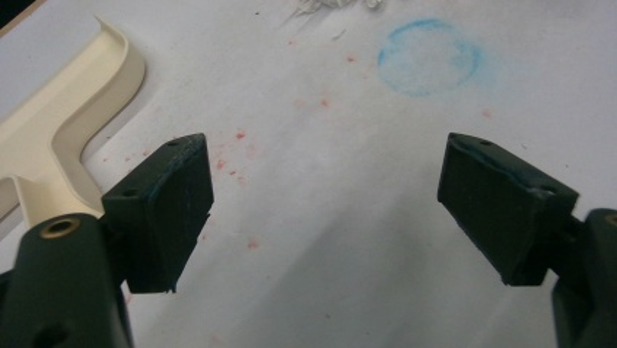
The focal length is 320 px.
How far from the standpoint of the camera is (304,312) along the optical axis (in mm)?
116

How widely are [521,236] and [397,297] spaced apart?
0.167ft

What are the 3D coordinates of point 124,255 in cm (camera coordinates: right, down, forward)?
(-4.3, 1.9, 7.3)

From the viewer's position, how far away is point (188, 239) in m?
0.09

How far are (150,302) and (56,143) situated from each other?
0.11 meters

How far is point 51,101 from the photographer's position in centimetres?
23.1

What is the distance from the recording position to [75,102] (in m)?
0.22

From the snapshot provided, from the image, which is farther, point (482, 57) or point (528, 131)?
point (482, 57)

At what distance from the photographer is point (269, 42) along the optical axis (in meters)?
0.19

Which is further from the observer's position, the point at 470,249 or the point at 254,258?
the point at 254,258

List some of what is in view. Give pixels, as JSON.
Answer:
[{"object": "blue ring", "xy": [429, 58]}]

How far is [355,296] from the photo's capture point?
0.11 metres

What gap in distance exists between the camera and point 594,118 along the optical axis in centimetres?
11.6

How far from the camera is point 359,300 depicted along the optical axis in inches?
4.41

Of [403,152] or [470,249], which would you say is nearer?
[470,249]

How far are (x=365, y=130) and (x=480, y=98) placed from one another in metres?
0.05

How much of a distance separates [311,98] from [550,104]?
0.10 meters

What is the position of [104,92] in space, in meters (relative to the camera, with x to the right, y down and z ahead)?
(-0.122, -0.049, 0.188)
